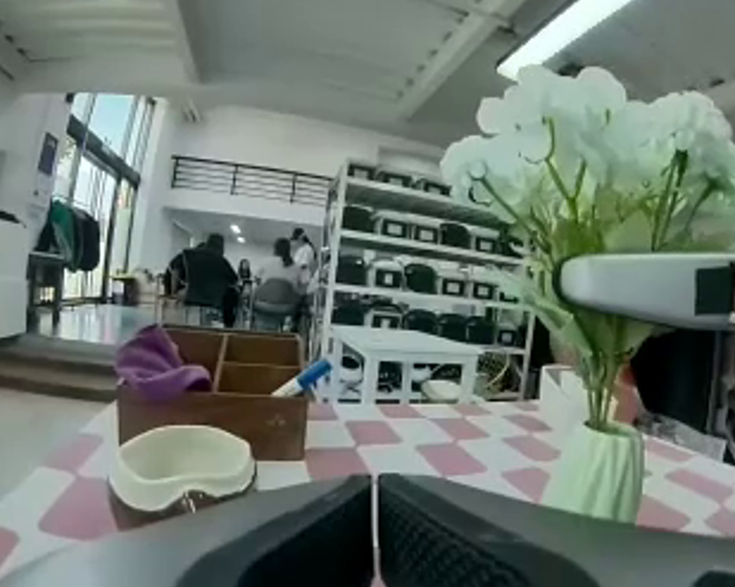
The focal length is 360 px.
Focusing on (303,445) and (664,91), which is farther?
(664,91)

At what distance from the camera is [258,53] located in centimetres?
262.1

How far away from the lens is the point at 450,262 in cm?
335.2

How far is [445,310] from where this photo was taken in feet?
10.685

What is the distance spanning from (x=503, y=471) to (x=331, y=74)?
3.375 m

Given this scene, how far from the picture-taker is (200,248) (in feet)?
11.122

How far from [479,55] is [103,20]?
2963 millimetres

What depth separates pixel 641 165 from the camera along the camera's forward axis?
147 millimetres

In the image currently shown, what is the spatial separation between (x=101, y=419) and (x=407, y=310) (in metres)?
2.797

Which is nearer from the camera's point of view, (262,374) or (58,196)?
(262,374)

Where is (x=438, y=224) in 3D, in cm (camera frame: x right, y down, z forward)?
(62.7, -61.1, 309.4)

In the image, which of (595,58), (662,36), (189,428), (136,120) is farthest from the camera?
(136,120)

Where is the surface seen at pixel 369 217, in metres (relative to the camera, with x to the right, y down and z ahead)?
(0.019, -0.615, 2.853)

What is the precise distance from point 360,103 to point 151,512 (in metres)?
3.590

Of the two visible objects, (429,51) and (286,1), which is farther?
(429,51)

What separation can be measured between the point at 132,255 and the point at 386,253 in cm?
478.1

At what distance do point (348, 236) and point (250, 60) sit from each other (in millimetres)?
1790

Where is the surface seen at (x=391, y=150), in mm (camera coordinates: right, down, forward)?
(346, -2103, 5066)

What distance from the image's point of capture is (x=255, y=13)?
2133 mm

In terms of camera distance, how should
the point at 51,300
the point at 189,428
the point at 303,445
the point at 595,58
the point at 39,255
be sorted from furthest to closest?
the point at 51,300
the point at 39,255
the point at 595,58
the point at 303,445
the point at 189,428

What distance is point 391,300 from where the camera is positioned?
3.051 meters

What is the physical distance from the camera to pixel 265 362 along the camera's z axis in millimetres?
448

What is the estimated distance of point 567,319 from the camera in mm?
166
